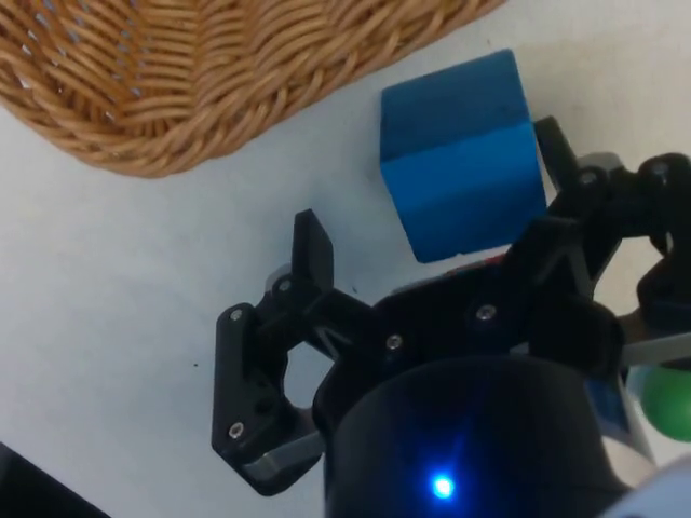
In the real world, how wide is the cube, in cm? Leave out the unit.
4.9

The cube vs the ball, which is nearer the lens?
cube

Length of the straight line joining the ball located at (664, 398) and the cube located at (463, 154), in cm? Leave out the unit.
19.7

